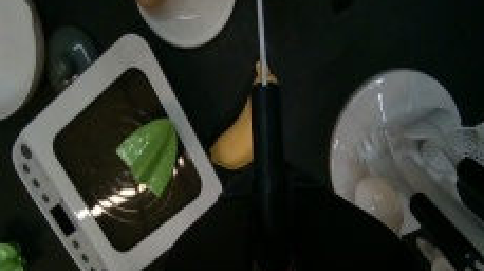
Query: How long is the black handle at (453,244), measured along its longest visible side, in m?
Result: 0.055 m
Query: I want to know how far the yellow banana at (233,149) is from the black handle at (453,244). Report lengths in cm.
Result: 19.5 cm
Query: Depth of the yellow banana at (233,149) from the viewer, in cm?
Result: 32.5 cm
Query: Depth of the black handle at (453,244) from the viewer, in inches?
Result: 7.4 in
